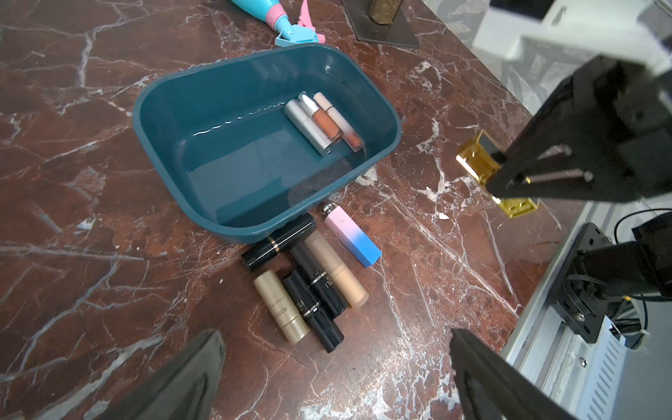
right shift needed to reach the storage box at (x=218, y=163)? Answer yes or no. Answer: No
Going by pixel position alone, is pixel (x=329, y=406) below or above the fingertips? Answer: Below
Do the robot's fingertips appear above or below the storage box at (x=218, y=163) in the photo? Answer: Below
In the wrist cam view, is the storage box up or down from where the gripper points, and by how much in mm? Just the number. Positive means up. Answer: 11
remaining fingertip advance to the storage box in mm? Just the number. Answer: 192
